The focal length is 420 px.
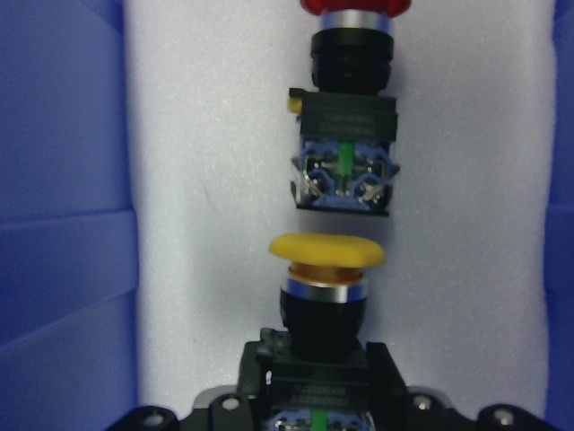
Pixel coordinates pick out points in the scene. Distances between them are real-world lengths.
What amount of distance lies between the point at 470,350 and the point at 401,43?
5.60 inches

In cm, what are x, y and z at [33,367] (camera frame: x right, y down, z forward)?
(-8.6, 5.0, 13.8)

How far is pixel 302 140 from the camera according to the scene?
153mm

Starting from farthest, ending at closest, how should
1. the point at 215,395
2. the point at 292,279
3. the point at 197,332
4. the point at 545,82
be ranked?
the point at 197,332 > the point at 545,82 > the point at 292,279 > the point at 215,395

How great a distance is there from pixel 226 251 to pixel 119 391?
7.9 centimetres

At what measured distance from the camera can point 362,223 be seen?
19.1cm

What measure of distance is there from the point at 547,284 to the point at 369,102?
0.12 metres

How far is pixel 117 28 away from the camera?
187 millimetres

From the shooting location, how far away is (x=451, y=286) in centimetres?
19.1

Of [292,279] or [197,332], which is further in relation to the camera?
[197,332]

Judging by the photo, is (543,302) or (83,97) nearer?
(83,97)

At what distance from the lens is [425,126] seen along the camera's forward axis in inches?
7.29

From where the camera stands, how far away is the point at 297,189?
159 millimetres

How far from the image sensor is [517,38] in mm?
178

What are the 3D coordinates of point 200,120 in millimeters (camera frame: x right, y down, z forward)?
(-44, -44, 195)

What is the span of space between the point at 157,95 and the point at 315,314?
0.13 metres

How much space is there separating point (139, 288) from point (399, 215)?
129 mm

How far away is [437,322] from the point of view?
19.3 cm

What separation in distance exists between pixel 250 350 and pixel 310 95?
9.3 cm

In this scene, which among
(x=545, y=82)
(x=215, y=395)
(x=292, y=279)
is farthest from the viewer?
(x=545, y=82)

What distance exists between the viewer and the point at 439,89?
183 millimetres

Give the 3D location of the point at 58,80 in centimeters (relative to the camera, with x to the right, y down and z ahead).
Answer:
(-8.5, -4.9, 15.0)

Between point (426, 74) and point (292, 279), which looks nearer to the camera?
point (292, 279)
